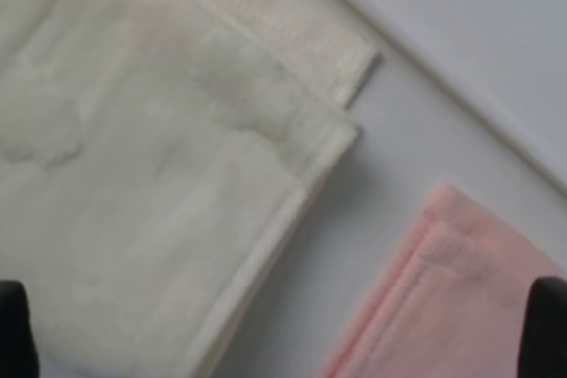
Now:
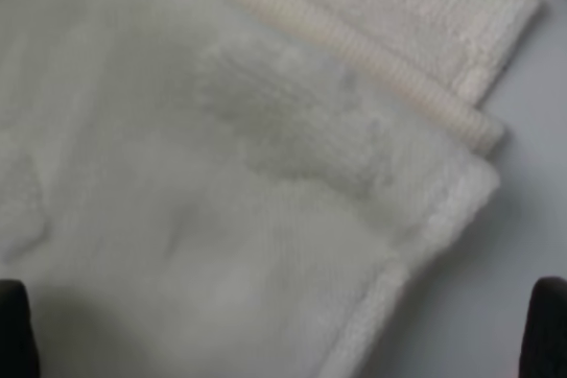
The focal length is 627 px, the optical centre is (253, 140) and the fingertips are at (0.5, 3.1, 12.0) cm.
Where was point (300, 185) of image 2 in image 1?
[244, 134]
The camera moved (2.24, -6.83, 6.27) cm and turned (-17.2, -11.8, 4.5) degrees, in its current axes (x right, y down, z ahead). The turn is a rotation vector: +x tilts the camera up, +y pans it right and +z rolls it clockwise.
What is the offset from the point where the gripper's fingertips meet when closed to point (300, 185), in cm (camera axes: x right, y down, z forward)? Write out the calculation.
In image 1: (244, 134)
Lens distortion: small
With the camera's turn undone = (244, 134) rotated by (17.2, 11.8, -4.5) degrees = (370, -68)
Parallax in y = -68 - 185 = -253 px
Pixels from centre = -68 - 140 = -208 px
Depth = (focal length · move down - pixels from centre · move ahead) / parallax = (627 · (-6.83) - (-208) · 6.27) / (-253) = (-4282.41 - (-1304.16)) / (-253) = -2978.25 / (-253) = 11.8 cm
Right of the camera = (x - centre x) · depth / focal length = (300 - 253) · 11.8 / 627 = 0.9 cm
Down from the camera = (y - centre y) · depth / focal length = (185 - 140) · 11.8 / 627 = 0.8 cm
From the fingertips = (right, down, depth) - fingertips = (0.9, 0.8, 11.8) - (0.5, 3.1, 12.0) = (0.4, -2.3, -0.2) cm
Would the fingertips close on that exact spot? no
